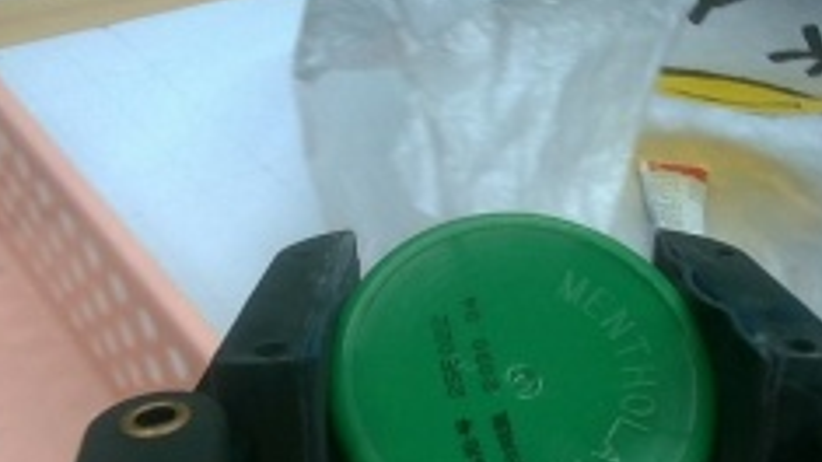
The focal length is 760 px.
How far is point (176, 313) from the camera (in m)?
0.164
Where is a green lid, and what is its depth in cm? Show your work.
Location: (522, 376)
Opposite edges: (334, 393), (711, 393)
Apparent span = 711 - 334 = 377 px
Physical span ≈ 4.3 cm
Depth = focal length · physical span / apparent span = 760 · 4.3 / 377 = 8.7 cm
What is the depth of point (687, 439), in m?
0.085
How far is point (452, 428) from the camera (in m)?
0.084
